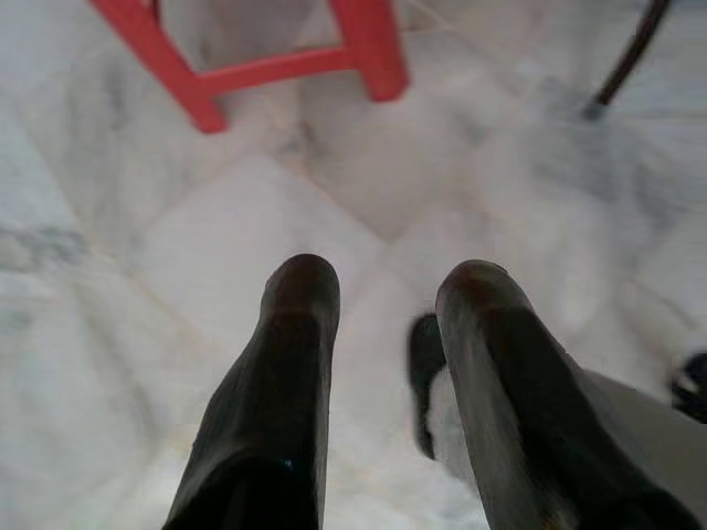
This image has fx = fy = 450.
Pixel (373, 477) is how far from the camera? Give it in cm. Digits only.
63.0
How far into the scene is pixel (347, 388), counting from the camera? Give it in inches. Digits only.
25.3
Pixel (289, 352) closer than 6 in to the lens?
yes
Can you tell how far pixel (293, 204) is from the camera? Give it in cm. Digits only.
67.4
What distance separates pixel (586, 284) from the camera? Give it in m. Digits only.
0.618
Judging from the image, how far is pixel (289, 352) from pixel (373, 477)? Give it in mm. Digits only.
635
